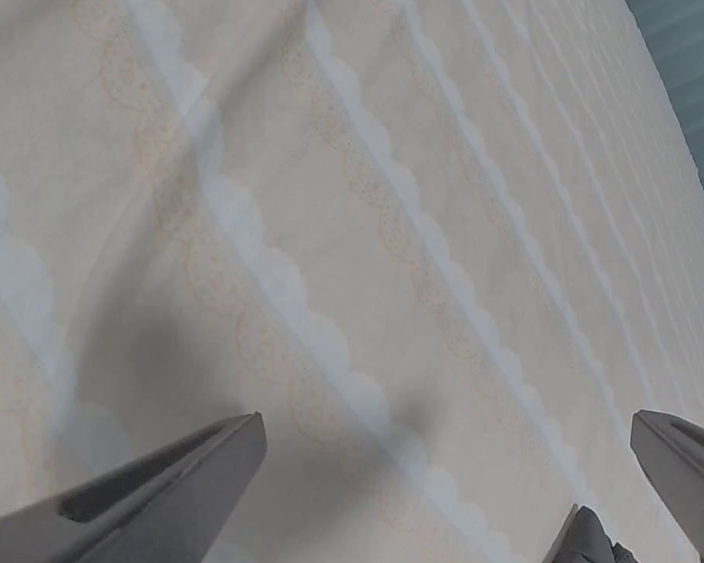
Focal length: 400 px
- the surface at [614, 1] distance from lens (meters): 0.65
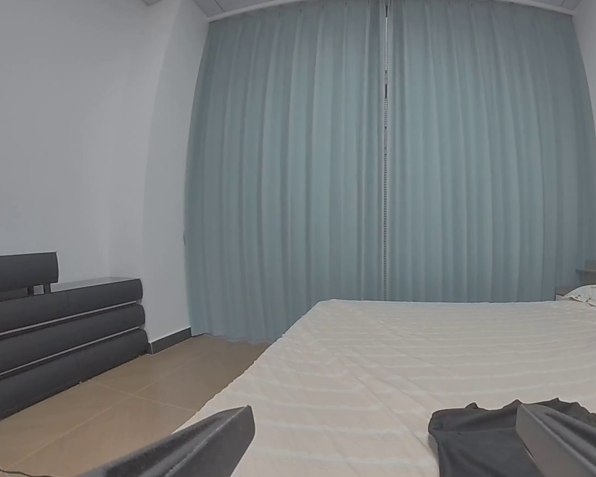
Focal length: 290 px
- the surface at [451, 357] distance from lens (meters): 0.70
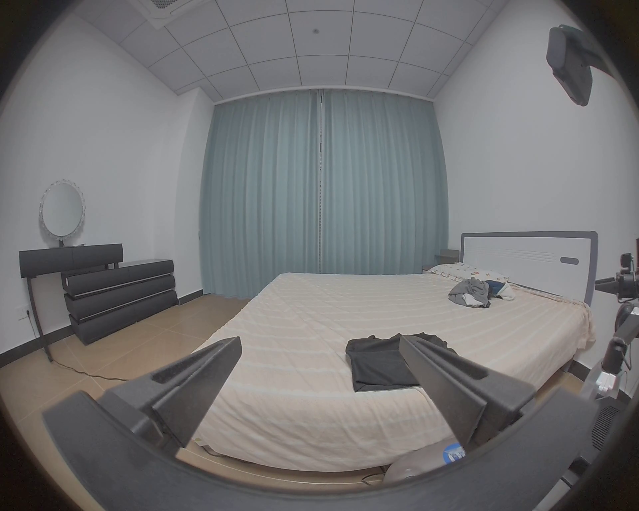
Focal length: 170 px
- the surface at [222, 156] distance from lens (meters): 2.00
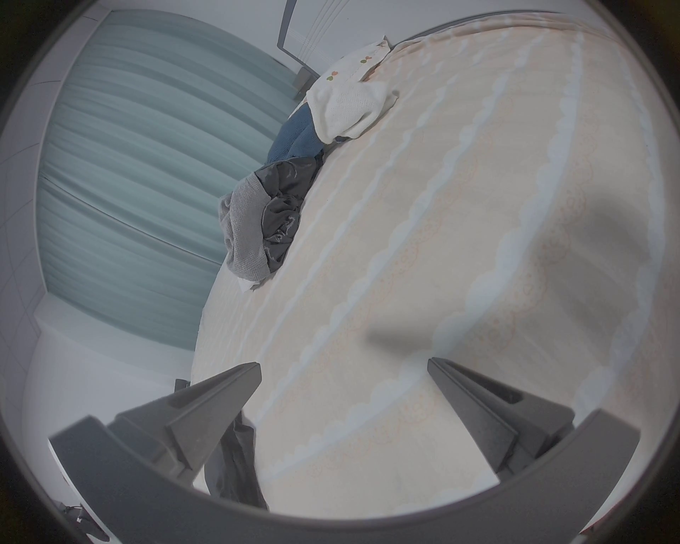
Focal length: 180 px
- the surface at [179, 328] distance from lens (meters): 1.78
